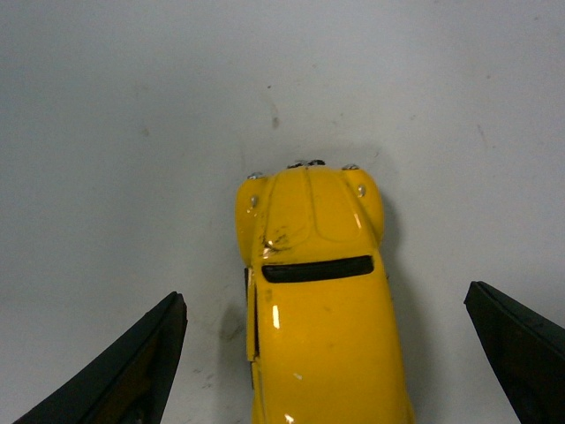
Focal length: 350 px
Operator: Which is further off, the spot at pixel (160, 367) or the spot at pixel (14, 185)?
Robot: The spot at pixel (14, 185)
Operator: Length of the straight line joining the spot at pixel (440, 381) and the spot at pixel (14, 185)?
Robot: 16.8 centimeters
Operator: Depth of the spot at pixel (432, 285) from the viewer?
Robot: 12.3 centimeters
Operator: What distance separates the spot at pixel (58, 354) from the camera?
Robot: 11.6 centimeters
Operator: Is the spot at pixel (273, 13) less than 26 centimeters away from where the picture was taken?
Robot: Yes
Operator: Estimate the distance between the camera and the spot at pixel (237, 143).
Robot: 13.6 centimeters
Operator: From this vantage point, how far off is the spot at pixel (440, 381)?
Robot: 11.4 centimeters
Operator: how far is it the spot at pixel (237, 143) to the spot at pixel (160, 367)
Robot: 8.4 centimeters
